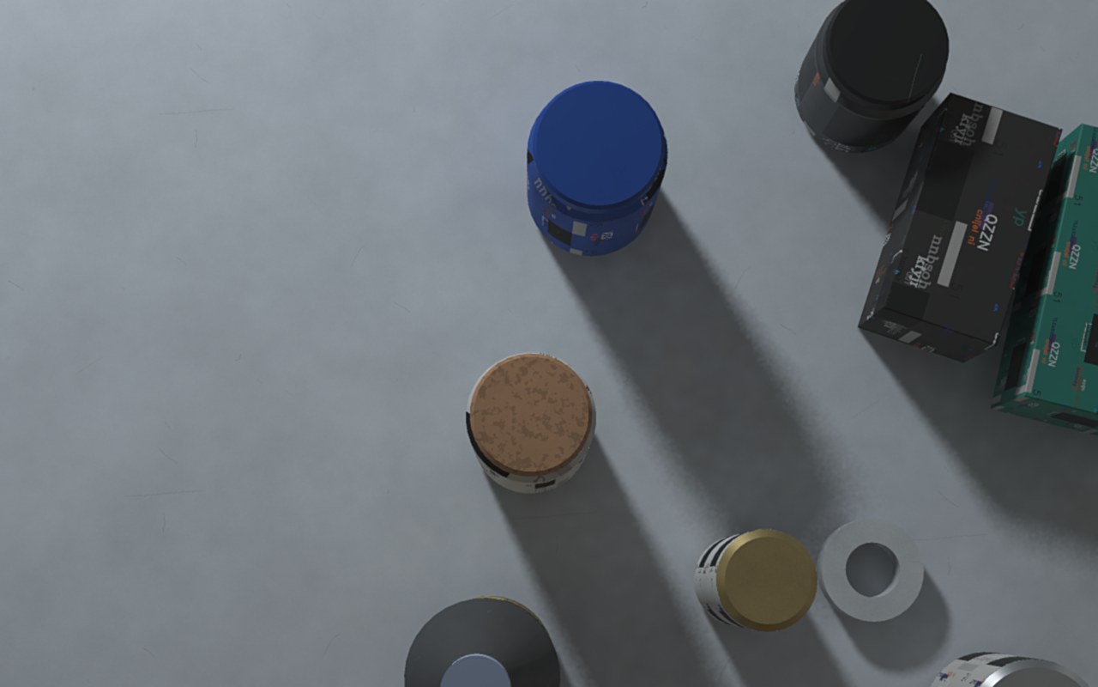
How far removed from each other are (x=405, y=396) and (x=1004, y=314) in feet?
1.156

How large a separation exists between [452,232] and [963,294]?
1.004 ft

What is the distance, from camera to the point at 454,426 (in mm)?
1070

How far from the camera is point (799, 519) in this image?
1065 millimetres

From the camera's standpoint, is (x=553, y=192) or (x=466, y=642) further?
(x=553, y=192)

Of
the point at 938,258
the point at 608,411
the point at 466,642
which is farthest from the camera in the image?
the point at 608,411

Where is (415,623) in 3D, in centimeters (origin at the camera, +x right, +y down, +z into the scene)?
(-7.9, 16.5, 105.4)

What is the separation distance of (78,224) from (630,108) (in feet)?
1.164

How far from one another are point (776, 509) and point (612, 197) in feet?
0.757

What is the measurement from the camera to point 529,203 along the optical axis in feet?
3.482

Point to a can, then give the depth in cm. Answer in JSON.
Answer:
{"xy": [757, 580], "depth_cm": 92.7}

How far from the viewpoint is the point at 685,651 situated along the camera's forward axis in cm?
105.4

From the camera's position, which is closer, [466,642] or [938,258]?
[466,642]

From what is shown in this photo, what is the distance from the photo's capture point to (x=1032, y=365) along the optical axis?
1004 millimetres

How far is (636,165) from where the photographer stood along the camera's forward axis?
96.1 cm

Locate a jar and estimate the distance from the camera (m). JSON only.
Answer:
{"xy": [594, 167], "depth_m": 0.961}

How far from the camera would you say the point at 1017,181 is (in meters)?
1.013

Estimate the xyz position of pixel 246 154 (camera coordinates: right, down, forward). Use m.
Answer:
(-0.185, -0.116, 1.091)

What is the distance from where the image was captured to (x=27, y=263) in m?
1.080
